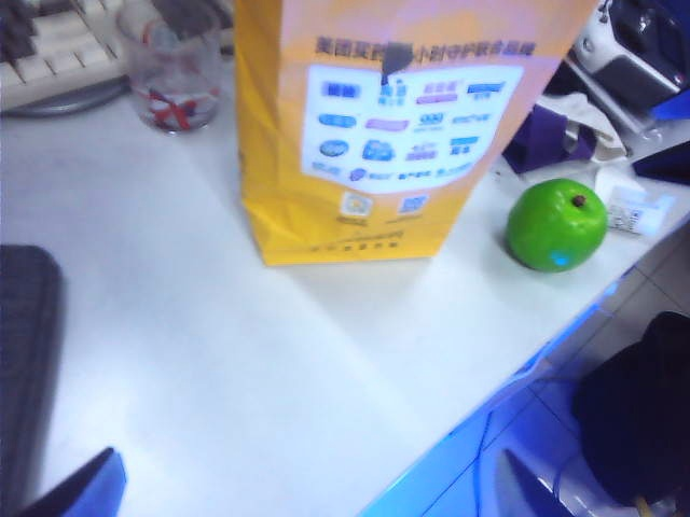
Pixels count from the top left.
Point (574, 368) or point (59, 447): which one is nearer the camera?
point (59, 447)
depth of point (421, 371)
~0.368 m
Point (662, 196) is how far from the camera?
~0.535 m
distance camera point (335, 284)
~0.393 m
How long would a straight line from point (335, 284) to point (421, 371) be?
~0.094 m
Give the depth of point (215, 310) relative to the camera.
~0.360 m
